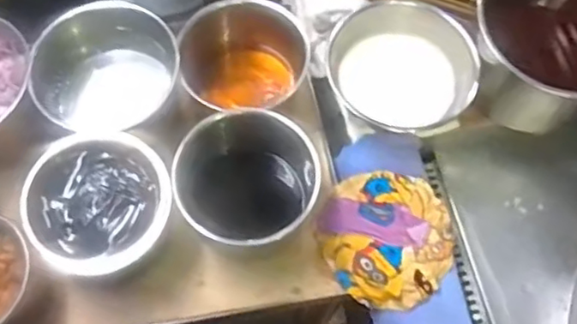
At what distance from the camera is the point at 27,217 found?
2.124 ft

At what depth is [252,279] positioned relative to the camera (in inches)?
29.00

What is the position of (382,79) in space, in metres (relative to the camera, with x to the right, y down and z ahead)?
(0.114, -0.101, 0.762)

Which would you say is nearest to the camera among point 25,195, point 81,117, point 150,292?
point 25,195

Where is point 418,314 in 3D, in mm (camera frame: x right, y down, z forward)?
(144, 170, 710)

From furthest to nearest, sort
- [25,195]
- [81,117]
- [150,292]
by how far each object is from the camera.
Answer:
[81,117] → [150,292] → [25,195]

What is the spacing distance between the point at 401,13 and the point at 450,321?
364 mm

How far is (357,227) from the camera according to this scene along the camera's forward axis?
2.399 ft

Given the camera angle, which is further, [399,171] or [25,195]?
[399,171]

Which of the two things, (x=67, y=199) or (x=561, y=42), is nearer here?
(x=67, y=199)

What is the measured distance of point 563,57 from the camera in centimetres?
78.4

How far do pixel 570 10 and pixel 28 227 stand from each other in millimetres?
666

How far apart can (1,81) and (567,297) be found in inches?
28.98

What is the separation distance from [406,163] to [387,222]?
0.094m

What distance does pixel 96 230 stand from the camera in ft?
2.168

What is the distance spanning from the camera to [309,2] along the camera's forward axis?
32.41 inches

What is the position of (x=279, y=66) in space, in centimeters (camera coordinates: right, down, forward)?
(-1.3, -12.5, 80.7)

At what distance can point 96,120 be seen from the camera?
0.813 metres

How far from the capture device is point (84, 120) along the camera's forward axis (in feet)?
2.635

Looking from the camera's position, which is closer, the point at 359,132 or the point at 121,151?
the point at 121,151

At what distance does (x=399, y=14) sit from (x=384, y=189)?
0.707 feet

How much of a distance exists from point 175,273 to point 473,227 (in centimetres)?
38.3

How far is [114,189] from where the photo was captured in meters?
0.672
